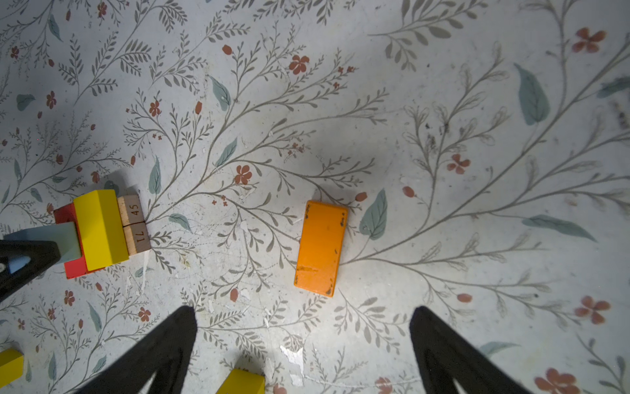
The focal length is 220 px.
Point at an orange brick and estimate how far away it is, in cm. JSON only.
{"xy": [320, 248], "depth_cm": 15.0}
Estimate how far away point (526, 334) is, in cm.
13.2
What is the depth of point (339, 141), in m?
0.159
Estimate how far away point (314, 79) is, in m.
0.163
